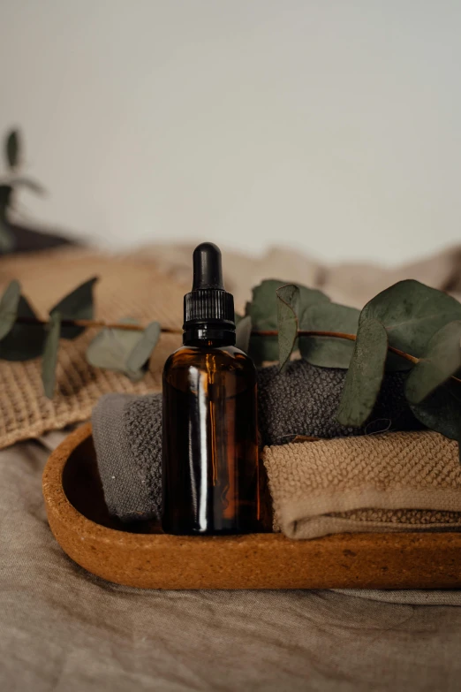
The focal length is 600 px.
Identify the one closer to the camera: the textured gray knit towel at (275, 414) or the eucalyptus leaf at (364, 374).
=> the eucalyptus leaf
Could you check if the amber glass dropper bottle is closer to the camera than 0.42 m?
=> yes
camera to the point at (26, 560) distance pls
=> 0.246 m
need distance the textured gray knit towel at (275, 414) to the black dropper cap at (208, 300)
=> 0.059 m
